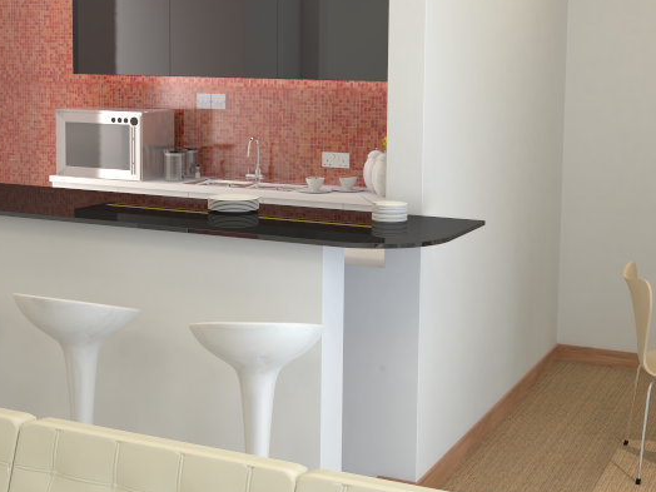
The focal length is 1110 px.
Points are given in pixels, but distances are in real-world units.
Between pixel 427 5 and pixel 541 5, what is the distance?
1.83 m

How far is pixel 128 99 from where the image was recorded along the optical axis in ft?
26.1

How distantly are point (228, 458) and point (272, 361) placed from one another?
1.02 metres

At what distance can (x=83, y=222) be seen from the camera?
14.1ft

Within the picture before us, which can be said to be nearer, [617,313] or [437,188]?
[437,188]

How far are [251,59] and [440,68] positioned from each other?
277 cm

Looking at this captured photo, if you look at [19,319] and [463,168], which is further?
[463,168]

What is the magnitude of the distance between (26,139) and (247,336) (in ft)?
17.7

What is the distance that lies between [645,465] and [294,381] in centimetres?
197

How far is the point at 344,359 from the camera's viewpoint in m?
4.73

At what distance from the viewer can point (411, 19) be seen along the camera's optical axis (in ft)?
14.4

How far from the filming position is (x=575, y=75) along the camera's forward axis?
6590mm

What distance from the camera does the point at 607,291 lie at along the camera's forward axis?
6.72 metres

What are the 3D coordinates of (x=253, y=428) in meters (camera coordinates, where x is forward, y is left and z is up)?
(3.77, 0.25, -0.61)

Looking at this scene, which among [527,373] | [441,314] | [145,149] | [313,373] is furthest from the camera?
[145,149]

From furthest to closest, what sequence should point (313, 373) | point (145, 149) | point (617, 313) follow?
1. point (145, 149)
2. point (617, 313)
3. point (313, 373)

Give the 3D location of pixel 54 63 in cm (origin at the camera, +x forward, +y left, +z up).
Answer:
(819, 204, 136)

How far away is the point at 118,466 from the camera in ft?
8.92

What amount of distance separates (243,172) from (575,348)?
2.52m

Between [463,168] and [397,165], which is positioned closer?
[397,165]

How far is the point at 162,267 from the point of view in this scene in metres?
4.30

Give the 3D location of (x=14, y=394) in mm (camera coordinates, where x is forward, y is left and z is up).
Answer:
(4707, 1314, -621)

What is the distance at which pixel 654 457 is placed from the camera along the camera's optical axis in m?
5.29
